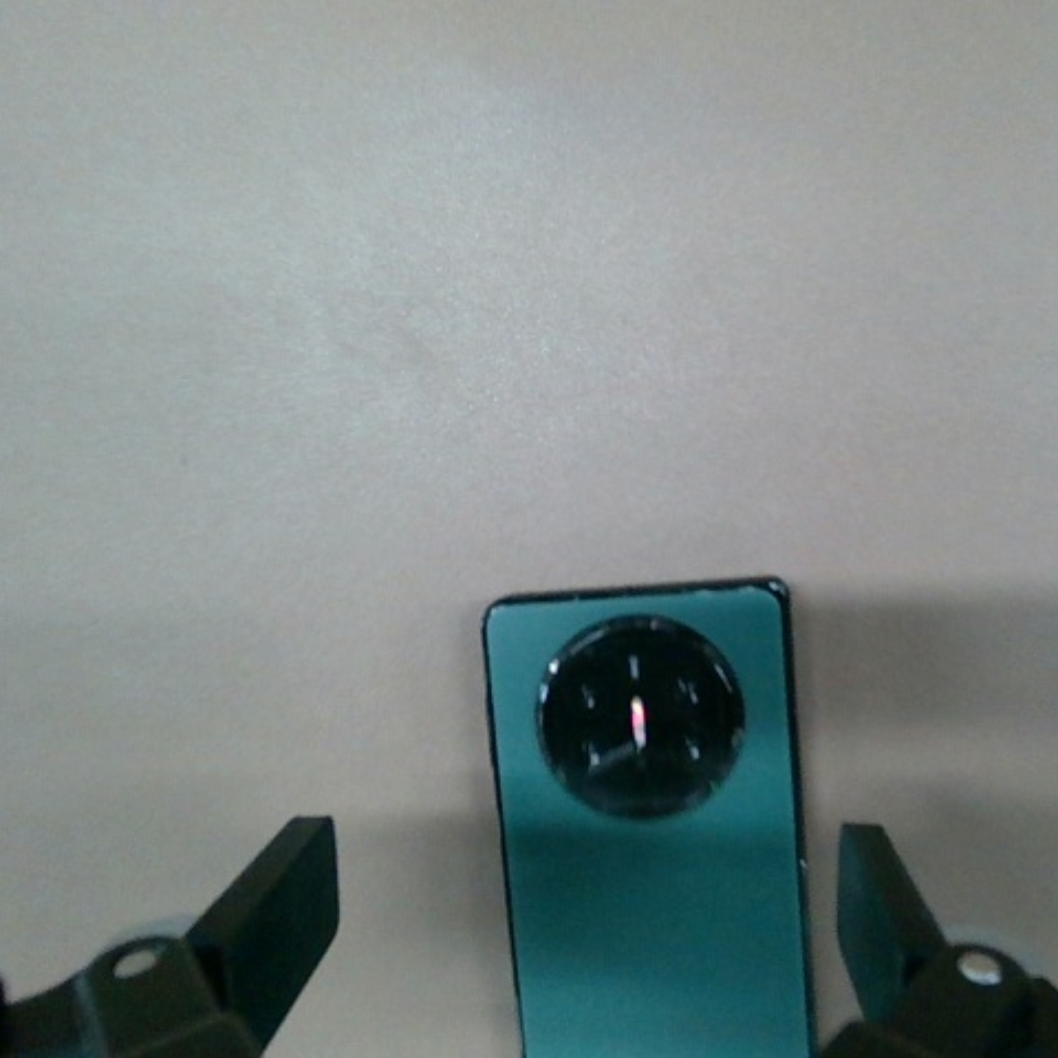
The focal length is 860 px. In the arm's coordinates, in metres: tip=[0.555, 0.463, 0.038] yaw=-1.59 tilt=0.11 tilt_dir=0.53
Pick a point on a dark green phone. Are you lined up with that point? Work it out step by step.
Dark green phone: at (646, 880)
Spot straight below the gripper: (611, 790)
Error right in the picture ~ 0.007 m
Error up in the picture ~ -0.024 m
Picture right, in the arm's axes = (cos(yaw), sin(yaw)) = (cos(-1.59), sin(-1.59)) = (-0.019, -1.000)
Picture up, in the arm's axes = (-sin(yaw), cos(yaw)) = (1.000, -0.019)
Move = error right * picture right + error up * picture up = 0.007 * (-0.019, -1.000) + (-0.024) * (1.000, -0.019) = (-0.024, -0.007) m
Target = tip + move = (0.555, 0.463) + (-0.024, -0.007) = (0.531, 0.456) m
Length of the move = sqrt((-0.024)**2 + (-0.007)**2) = 0.025 m
Lined up (within 0.02 m)? 0.025 >= 0.02, so no
